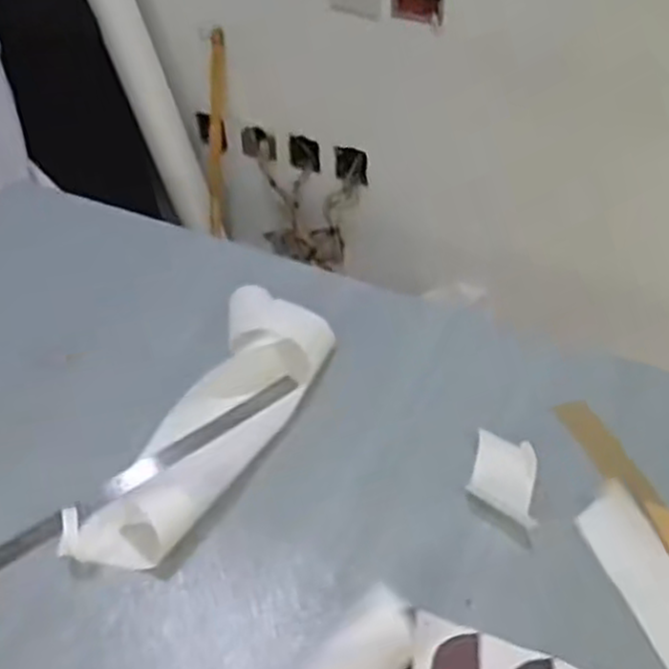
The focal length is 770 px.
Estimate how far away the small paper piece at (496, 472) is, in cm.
89.4
